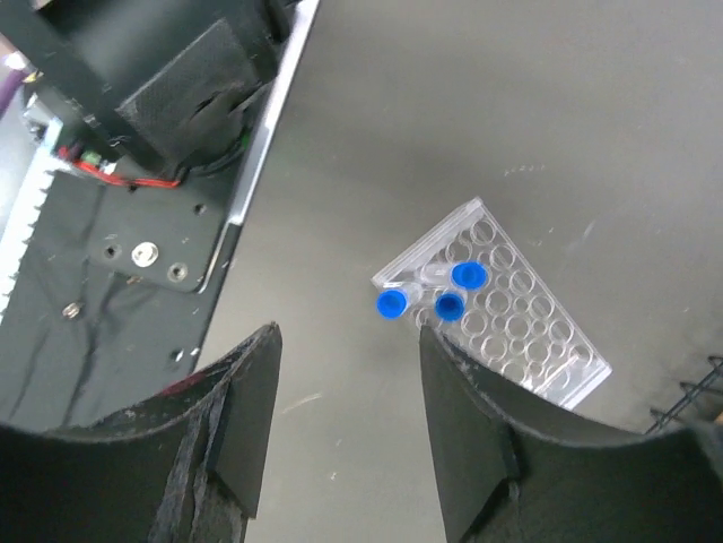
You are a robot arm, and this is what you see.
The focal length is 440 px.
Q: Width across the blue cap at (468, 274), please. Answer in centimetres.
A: 1.5 centimeters.
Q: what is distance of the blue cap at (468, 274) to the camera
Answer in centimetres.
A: 20.6 centimeters.
